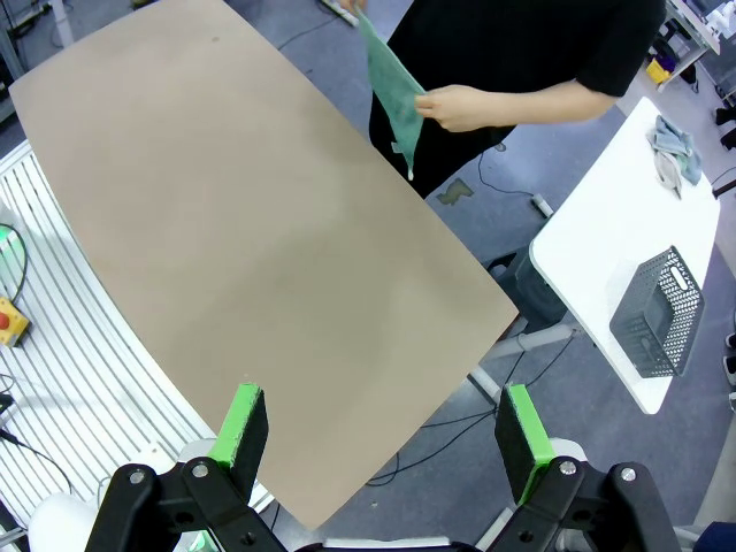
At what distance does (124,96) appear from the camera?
732mm

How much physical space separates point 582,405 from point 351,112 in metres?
1.899

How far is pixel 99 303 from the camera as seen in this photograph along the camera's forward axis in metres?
0.740

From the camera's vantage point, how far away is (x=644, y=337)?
82.3 centimetres

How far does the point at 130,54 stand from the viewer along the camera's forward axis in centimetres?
76.2

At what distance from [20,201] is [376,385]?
92.6cm

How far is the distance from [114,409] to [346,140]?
0.734 meters

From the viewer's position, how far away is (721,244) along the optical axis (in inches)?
110.85

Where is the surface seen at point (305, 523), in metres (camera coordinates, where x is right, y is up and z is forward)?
(-0.108, -0.401, 0.617)

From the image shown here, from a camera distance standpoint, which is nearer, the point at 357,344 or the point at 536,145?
the point at 357,344

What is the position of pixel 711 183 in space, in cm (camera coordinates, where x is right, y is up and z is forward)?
(344.6, 102.8, 309.6)

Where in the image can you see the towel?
(391, 78)

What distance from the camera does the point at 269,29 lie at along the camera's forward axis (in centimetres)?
201.0

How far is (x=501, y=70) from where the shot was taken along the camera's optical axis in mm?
716

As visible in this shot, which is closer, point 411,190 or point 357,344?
point 357,344

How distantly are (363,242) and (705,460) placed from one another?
3051mm

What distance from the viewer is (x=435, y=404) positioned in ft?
2.422

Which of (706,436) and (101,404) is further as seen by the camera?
(706,436)
